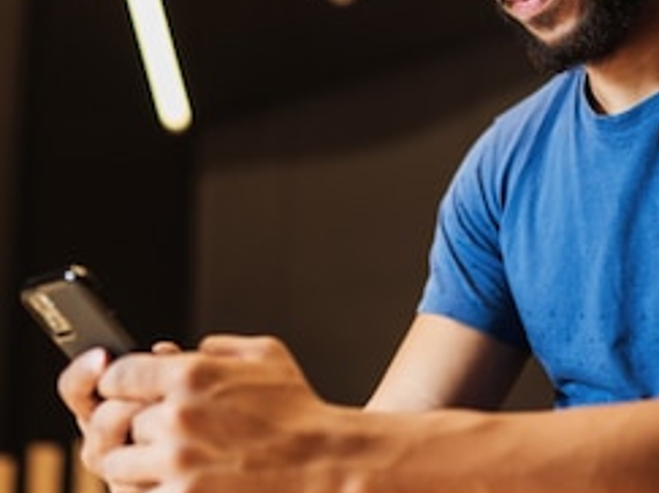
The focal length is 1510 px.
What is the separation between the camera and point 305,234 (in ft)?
16.4

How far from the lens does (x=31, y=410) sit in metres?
4.88

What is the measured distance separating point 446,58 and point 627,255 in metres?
3.29

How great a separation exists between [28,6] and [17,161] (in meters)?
0.55

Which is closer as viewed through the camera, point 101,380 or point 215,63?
point 101,380

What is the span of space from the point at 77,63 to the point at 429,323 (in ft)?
12.1

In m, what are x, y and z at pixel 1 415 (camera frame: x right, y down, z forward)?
(-1.05, 0.54, 4.87)

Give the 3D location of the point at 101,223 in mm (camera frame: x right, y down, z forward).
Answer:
(-767, -79, 5104)

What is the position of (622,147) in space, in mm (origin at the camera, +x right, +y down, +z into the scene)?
(272, -92, 1403)

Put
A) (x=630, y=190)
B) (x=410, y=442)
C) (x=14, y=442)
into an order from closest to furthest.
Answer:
(x=410, y=442) < (x=630, y=190) < (x=14, y=442)

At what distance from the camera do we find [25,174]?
499 centimetres

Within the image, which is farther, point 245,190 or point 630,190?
point 245,190

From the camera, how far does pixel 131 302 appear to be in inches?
202

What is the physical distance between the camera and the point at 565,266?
1.43 m

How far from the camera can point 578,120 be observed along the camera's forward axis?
1492mm

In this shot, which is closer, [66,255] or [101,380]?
[101,380]

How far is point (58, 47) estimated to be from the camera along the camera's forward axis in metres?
5.05

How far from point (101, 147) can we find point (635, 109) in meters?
3.88

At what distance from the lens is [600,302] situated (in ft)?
4.53

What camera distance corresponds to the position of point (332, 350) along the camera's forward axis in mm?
4797

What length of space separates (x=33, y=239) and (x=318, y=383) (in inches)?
40.9

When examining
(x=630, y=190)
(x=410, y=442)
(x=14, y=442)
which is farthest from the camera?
(x=14, y=442)

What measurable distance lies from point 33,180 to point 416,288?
135cm
